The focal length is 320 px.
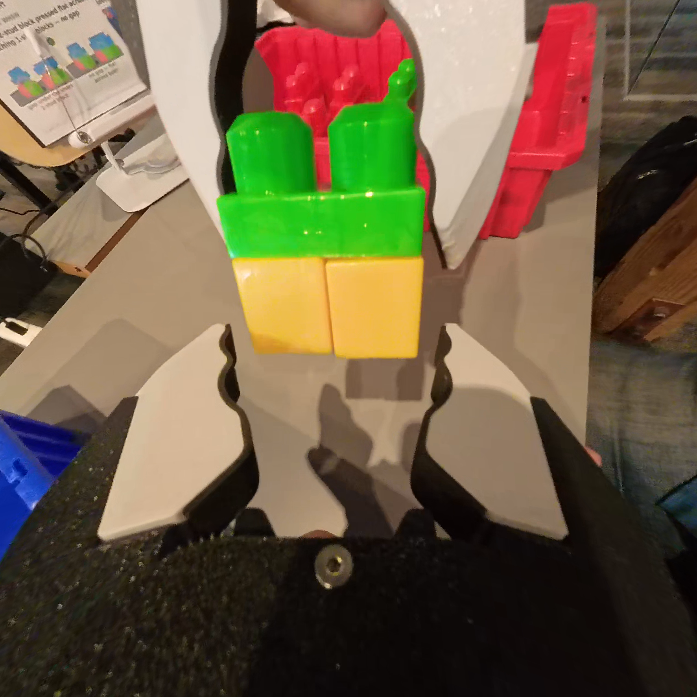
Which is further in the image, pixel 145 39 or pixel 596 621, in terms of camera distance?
pixel 145 39

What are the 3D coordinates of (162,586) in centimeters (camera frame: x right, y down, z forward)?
(-2.7, 3.5, 4.6)

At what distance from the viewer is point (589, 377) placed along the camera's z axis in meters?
0.42

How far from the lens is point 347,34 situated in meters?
0.12

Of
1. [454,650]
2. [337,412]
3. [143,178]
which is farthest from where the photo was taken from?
[143,178]

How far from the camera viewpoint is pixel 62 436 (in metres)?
0.29

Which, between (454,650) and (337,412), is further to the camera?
(337,412)

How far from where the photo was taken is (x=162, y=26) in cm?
8.4

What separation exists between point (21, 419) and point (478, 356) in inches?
14.35

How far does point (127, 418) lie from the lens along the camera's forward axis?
3.04 inches

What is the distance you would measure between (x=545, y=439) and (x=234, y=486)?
0.07m

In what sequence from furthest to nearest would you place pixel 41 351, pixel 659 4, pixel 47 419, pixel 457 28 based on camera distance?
1. pixel 659 4
2. pixel 41 351
3. pixel 47 419
4. pixel 457 28

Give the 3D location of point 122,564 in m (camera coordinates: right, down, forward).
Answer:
(-0.037, 0.036, 0.051)

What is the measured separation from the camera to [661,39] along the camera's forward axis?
190.8cm

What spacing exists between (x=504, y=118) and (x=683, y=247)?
1062 mm

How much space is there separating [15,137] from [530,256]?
56.8 cm

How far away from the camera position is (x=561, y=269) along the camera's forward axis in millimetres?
318

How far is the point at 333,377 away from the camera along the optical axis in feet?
0.98

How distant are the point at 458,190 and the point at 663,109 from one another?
8.011 ft

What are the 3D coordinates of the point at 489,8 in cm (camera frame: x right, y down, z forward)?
(2.9, -7.0, 6.6)

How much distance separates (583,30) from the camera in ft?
1.11

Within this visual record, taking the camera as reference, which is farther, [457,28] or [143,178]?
[143,178]

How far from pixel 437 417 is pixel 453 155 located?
6.8 centimetres
